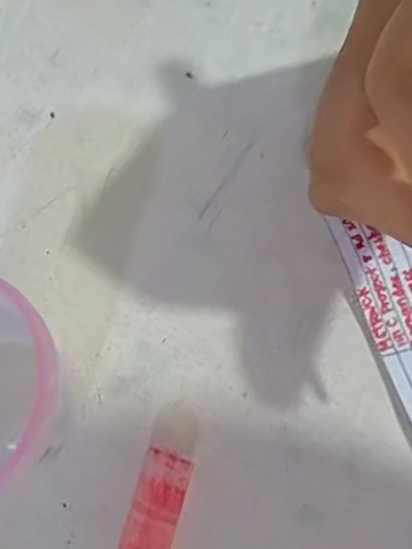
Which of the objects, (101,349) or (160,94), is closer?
(101,349)

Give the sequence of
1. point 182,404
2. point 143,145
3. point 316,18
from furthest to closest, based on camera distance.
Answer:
point 316,18 → point 143,145 → point 182,404

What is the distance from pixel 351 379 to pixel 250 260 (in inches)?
1.61

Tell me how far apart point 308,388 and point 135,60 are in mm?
118

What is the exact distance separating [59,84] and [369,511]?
5.98 inches

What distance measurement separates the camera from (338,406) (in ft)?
0.494

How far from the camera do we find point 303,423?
0.484 feet

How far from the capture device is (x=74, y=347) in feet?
0.478

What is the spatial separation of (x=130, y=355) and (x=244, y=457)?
3.8 centimetres

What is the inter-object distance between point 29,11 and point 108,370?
13.3 centimetres

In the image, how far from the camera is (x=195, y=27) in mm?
182

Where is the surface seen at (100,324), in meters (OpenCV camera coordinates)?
(-0.031, 0.014, 0.149)

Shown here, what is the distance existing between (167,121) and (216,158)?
2.0 centimetres

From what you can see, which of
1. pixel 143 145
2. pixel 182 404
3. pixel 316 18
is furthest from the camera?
pixel 316 18

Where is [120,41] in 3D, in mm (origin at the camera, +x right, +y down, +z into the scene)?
(-31, -83, 177)

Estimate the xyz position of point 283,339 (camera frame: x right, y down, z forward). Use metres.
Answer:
(0.019, 0.017, 0.154)

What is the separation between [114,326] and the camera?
0.149 m

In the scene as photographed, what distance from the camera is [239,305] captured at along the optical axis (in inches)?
6.10

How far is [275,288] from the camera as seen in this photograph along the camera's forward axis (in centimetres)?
15.8

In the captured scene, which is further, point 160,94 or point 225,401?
point 160,94

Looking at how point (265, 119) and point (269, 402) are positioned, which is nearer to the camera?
point (269, 402)

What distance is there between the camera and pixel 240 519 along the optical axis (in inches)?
5.49

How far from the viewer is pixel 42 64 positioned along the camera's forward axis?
0.172 metres
